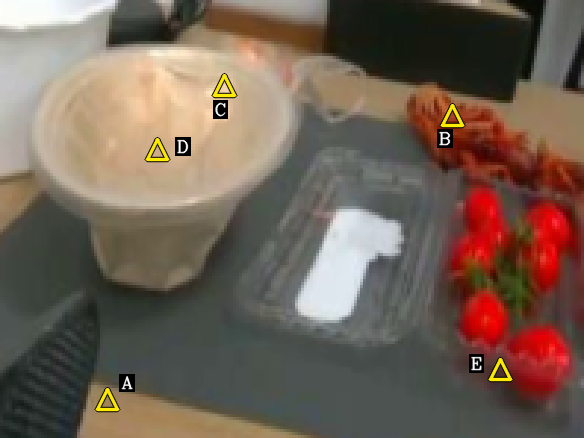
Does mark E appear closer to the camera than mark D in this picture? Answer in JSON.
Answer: {"value": true}
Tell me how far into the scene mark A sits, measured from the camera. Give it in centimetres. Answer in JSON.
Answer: {"value_cm": 33.1}
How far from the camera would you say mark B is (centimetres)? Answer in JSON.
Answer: {"value_cm": 64.2}
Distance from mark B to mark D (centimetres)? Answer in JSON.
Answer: {"value_cm": 30.1}
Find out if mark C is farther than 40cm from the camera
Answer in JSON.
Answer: {"value": true}
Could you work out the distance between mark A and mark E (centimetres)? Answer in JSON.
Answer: {"value_cm": 19.6}
